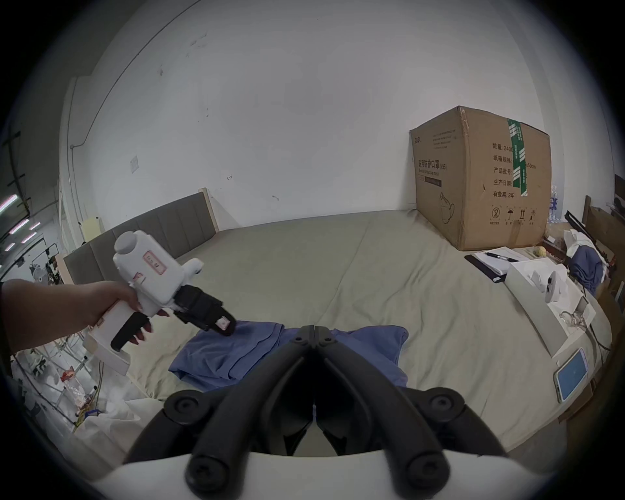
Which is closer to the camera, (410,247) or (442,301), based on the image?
(442,301)

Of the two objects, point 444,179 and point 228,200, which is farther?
point 228,200

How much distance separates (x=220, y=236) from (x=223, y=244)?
0.257 m

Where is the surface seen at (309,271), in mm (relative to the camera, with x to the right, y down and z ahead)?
(-8, 67, 585)

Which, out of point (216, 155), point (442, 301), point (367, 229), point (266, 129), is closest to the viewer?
point (442, 301)

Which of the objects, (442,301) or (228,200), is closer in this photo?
(442,301)

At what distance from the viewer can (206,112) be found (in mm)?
1004

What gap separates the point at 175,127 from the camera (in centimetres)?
107.8

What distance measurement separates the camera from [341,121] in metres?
0.924

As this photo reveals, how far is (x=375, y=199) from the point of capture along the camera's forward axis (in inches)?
43.21

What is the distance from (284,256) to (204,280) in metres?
0.338

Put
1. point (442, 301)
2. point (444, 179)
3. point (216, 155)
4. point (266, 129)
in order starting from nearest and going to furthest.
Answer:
point (442, 301), point (444, 179), point (266, 129), point (216, 155)

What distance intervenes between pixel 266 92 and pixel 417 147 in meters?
1.000

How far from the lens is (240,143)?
42.95 inches

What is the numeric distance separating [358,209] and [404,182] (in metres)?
0.348

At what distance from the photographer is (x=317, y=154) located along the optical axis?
1.046 metres

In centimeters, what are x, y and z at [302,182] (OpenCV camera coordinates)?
(-6.0, -43.9, 114.4)

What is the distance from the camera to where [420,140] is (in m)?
0.751

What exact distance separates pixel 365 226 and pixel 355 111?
2.319ft

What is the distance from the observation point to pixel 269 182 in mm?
1185

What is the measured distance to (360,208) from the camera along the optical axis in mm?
1143

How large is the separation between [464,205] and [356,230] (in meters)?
0.486

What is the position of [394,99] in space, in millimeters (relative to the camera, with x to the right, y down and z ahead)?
(484, -895, 784)
